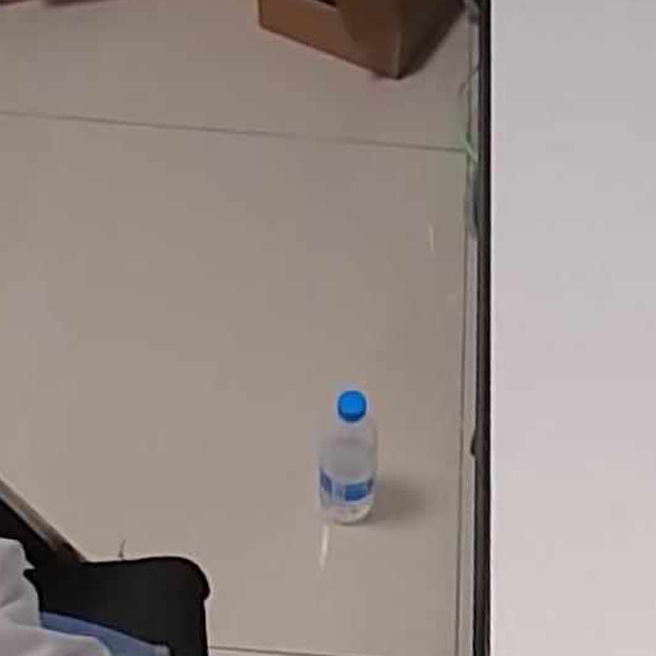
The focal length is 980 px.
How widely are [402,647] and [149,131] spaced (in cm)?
81.7

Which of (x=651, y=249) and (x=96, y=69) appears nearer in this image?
(x=651, y=249)

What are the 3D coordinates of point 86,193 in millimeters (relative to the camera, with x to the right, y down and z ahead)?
(-362, -198, 1516)

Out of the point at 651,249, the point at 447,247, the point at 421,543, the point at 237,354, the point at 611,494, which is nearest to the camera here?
the point at 611,494

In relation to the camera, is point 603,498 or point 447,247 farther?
point 447,247

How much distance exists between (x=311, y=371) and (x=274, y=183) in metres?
0.320

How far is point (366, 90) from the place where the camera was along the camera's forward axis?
59.28 inches

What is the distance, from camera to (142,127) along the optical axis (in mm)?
1456

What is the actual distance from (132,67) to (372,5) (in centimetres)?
36.7

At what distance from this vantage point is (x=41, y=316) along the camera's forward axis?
163.2cm

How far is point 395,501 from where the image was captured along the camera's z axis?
3.701 feet

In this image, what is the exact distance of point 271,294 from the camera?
1.553 m

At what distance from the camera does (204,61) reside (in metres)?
1.535

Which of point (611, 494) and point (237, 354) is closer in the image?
point (611, 494)

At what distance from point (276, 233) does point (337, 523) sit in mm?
525

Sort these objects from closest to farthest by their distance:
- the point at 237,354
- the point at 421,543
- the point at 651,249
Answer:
1. the point at 651,249
2. the point at 421,543
3. the point at 237,354

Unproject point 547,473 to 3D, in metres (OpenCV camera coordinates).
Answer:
(0.083, 0.055, 0.363)

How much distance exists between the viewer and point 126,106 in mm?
1472

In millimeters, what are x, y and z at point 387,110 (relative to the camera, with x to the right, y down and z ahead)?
(89, -315, 1485)

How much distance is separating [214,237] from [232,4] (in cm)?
35.7

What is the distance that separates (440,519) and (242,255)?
59.7 centimetres

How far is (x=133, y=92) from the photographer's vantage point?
58.63 inches

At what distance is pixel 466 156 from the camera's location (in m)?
1.431
